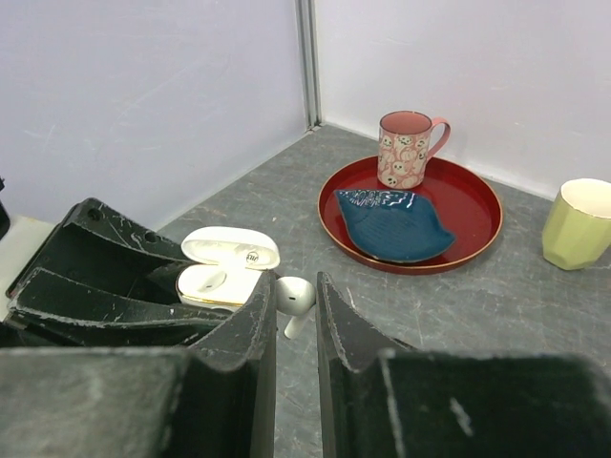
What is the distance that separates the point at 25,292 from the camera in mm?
169

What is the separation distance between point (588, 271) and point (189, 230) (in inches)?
24.84

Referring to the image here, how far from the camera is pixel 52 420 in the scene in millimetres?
30

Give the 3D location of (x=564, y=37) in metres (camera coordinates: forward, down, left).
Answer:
(0.538, -0.280, -0.380)

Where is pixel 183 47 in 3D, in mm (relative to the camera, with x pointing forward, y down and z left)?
(648, -320, 210)

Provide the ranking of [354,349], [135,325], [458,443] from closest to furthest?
1. [458,443]
2. [354,349]
3. [135,325]

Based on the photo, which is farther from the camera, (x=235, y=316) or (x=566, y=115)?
(x=566, y=115)

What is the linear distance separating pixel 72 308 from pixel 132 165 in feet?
1.81

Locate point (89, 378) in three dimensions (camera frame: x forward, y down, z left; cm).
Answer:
(3.3, 1.3, 1.9)

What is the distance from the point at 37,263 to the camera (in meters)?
0.19

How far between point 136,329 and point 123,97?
21.47 inches

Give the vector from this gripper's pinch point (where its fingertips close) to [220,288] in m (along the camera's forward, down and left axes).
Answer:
(0.044, 0.010, 0.041)

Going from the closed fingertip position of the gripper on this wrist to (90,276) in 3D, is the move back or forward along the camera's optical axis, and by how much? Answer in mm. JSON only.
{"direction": "forward", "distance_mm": 57}

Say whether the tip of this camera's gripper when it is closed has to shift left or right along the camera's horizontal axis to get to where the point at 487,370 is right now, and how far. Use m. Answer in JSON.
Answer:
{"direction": "right", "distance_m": 0.018}

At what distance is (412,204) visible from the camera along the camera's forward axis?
1.992 ft

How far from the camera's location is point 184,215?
70.5 centimetres

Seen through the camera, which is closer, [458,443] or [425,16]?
[458,443]

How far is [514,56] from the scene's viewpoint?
23.40 inches

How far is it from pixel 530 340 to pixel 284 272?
1.116 feet

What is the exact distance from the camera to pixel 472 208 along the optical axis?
0.64m

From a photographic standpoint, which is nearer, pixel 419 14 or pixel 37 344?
pixel 37 344

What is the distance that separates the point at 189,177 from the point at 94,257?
58.7 centimetres

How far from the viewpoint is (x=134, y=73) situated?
23.89 inches

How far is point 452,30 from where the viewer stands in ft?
2.08

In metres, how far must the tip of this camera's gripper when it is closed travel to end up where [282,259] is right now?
0.45

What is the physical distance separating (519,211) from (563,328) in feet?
0.75

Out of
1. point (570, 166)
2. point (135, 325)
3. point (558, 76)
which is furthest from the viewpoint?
point (570, 166)
